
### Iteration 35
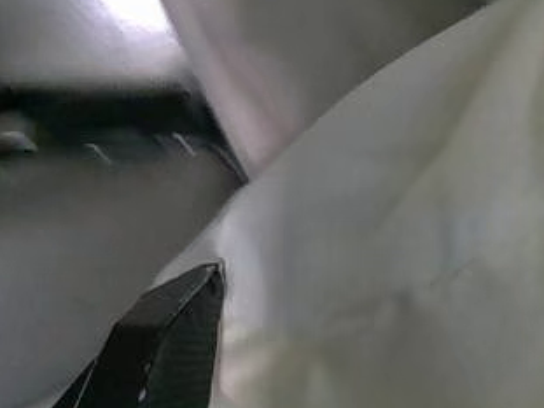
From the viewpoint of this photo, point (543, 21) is 3.4 inches away.
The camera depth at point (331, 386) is 4.4 inches.

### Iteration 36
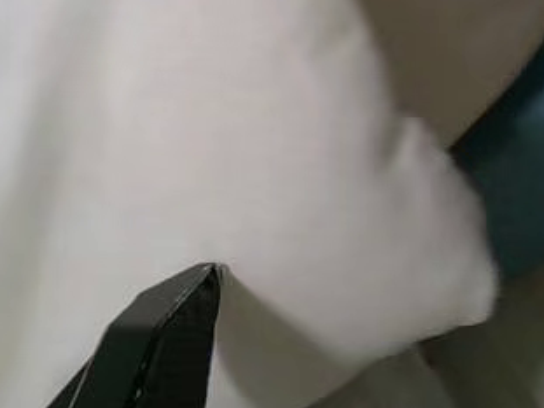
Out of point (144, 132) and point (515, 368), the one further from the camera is point (515, 368).
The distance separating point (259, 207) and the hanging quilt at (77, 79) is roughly 1.6 inches.
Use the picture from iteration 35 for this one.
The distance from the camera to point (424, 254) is 3.7 inches.
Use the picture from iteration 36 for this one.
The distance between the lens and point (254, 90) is 4.6 inches.
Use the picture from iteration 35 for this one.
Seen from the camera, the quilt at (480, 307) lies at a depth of 3.5 inches.
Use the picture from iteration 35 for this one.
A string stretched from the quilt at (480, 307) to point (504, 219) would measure 0.5 inches.
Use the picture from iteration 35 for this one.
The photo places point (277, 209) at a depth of 4.7 inches.
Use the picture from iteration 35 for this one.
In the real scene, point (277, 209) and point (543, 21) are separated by 2.1 inches, point to point.
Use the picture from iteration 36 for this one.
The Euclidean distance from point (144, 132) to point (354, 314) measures 1.8 inches.
